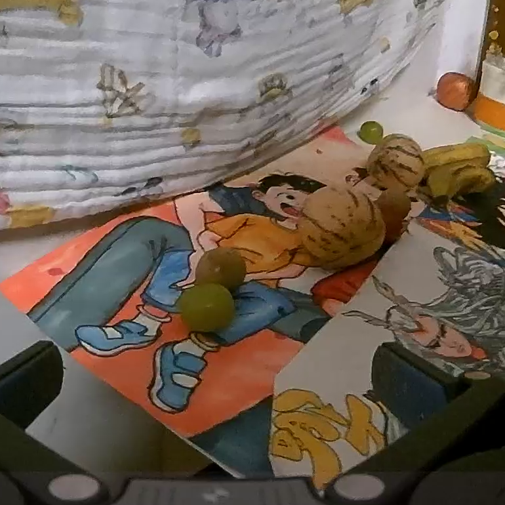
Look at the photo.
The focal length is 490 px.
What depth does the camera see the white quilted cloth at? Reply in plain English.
Roughly 19.0 cm.
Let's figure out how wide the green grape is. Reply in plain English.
I'd estimate 2.8 cm.
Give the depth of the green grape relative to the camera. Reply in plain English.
I'd say 24.2 cm.
